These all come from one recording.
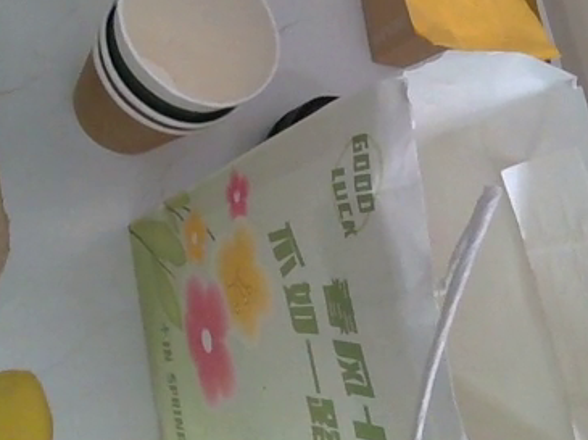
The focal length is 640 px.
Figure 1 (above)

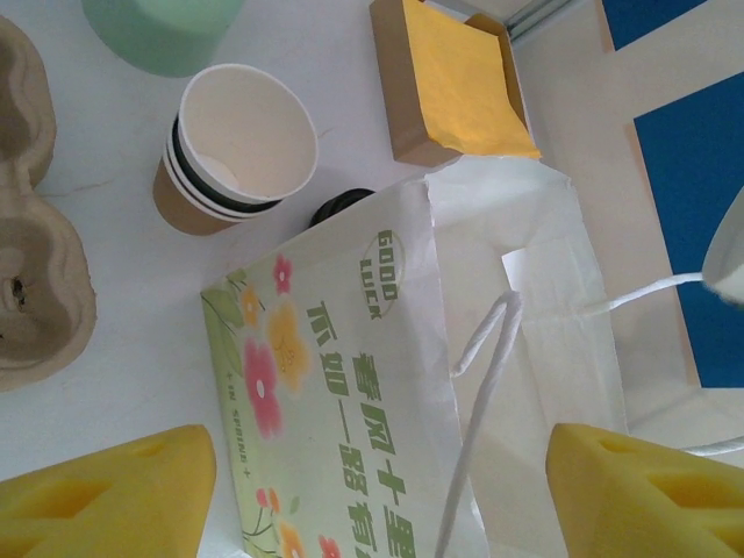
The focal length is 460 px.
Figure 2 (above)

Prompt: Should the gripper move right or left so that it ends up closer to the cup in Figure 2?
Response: left

